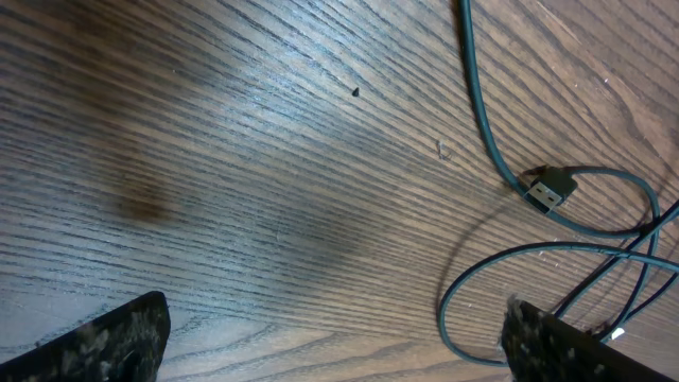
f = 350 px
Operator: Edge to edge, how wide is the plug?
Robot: My estimate is 21 millimetres.
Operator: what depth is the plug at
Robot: The camera is 159 millimetres from the plug.
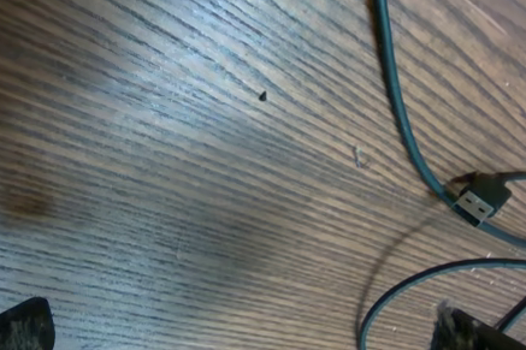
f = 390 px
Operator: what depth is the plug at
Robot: The camera is 160 millimetres from the plug.
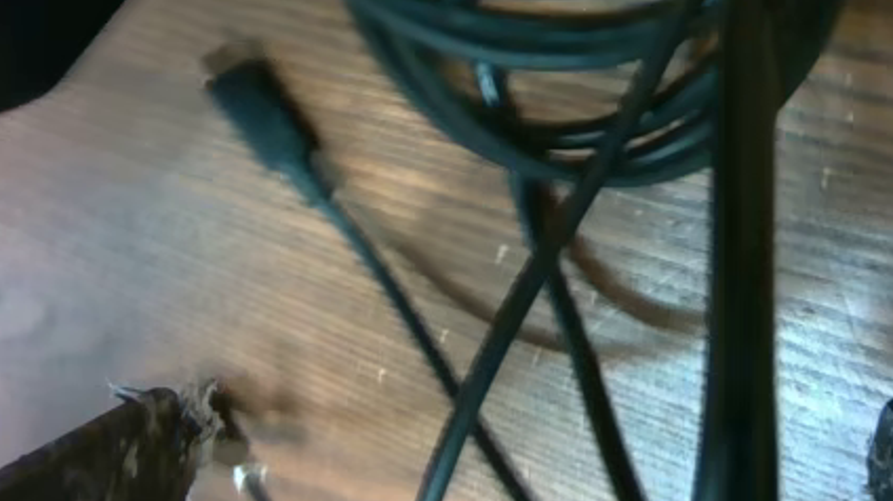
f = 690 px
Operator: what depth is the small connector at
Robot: The camera is 151 millimetres from the small connector.
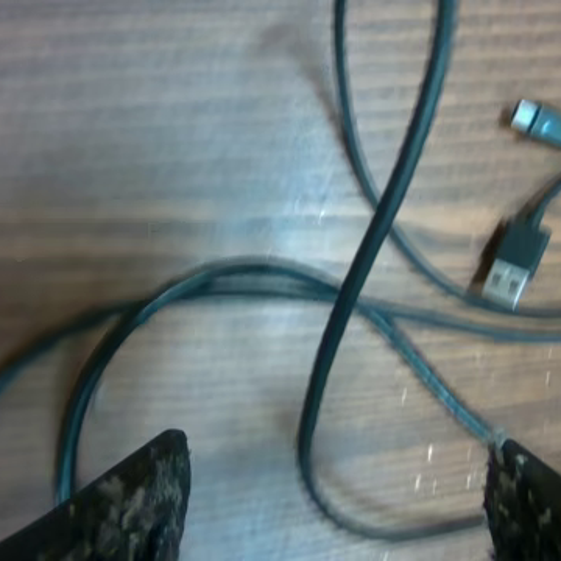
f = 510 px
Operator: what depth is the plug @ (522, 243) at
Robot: The camera is 172 millimetres from the plug @ (522, 243).
